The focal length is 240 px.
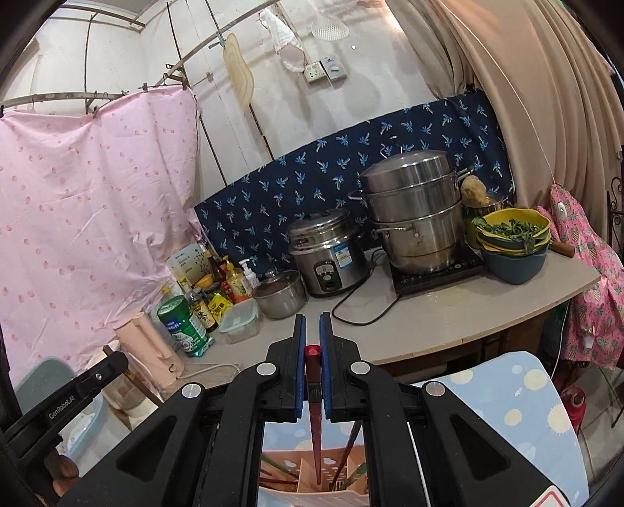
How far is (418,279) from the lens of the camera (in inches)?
25.03

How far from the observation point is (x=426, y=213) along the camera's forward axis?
55.1 centimetres

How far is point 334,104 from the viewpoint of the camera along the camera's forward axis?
89.6cm

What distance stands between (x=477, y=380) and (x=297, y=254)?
2.084 ft

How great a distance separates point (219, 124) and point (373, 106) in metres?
0.75

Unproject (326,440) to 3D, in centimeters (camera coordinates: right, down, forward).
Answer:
(2.5, 34.1, 37.0)

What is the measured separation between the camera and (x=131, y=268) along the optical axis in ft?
2.33

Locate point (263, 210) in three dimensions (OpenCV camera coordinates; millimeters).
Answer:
(-227, -233, 1048)

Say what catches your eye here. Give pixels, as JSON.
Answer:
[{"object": "red chopstick", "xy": [314, 421]}]

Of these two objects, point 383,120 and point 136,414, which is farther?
point 383,120

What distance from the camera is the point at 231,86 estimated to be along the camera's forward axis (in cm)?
91.6

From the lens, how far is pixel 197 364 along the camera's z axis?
66.8 cm

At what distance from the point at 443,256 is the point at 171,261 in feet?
3.47

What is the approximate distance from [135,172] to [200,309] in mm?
645

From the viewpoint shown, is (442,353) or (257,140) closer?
(442,353)

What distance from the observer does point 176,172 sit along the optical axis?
951mm

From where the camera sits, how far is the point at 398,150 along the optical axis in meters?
0.83

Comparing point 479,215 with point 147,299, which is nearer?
point 479,215
